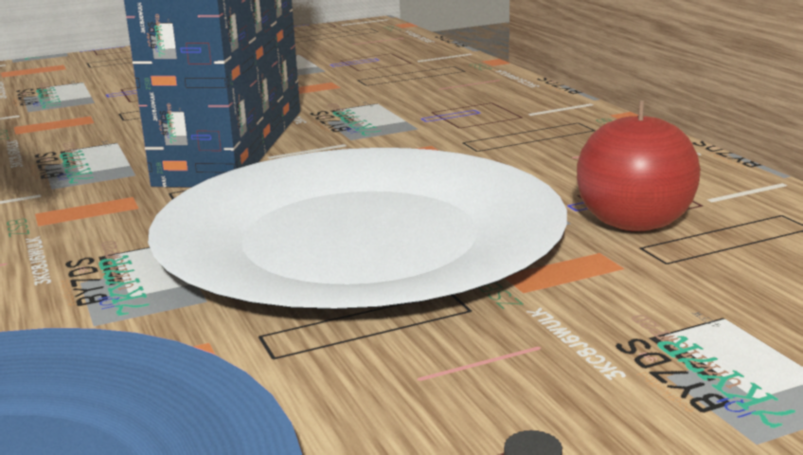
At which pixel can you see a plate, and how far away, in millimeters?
(357, 227), 540 millimeters

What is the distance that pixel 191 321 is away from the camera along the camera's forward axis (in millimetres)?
454

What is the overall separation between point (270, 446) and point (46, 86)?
0.640 metres

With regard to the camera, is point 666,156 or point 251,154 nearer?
point 666,156

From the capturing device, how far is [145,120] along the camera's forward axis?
60.7 centimetres

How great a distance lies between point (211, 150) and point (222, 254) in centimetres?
12.6

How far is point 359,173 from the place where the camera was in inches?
23.83

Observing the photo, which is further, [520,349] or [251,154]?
[251,154]

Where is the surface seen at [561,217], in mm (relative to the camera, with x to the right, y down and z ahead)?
(83, -5, 513)

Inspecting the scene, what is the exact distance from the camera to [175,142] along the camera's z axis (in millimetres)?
610

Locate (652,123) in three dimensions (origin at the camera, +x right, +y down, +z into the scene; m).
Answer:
(0.132, -0.054, 0.513)

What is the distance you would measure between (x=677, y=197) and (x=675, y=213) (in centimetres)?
1.1

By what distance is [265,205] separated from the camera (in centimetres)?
57.2

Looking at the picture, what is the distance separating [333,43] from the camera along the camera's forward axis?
1.007 m

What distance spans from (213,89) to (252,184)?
0.205 ft

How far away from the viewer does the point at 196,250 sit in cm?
50.0

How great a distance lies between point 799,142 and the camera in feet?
2.679

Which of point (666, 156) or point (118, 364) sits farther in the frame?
point (666, 156)
